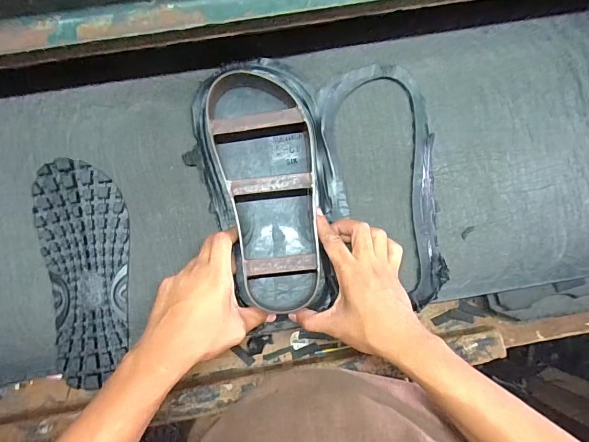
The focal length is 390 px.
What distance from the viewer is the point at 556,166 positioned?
1.580 ft

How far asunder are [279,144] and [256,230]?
0.344ft

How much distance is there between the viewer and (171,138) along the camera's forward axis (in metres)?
0.450

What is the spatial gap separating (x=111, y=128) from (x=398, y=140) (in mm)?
341

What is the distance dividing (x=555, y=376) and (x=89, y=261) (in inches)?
60.70

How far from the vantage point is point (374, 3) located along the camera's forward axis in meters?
0.381

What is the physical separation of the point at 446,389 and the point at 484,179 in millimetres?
250

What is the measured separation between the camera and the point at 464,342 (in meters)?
0.486

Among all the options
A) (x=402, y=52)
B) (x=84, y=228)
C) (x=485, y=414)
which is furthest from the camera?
(x=402, y=52)

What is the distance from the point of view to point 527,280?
0.467 m

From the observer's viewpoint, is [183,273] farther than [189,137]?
No

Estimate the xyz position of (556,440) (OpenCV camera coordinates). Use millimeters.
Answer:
(220, 185, 338)

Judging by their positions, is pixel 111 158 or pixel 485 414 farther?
pixel 111 158

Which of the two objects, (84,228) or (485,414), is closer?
(485,414)

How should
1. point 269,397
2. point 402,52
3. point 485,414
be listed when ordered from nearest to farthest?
point 485,414 → point 269,397 → point 402,52

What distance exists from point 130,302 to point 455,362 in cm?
34.5

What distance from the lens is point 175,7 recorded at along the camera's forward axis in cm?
35.6

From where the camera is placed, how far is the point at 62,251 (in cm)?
42.2

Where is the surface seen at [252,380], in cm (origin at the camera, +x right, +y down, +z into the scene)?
(-5.2, 19.3, 46.3)

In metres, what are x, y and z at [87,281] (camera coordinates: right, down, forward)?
(-0.235, 0.069, 0.425)

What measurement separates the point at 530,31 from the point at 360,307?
40.2cm

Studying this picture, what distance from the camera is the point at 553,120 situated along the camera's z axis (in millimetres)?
484

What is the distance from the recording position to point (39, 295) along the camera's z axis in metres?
0.422
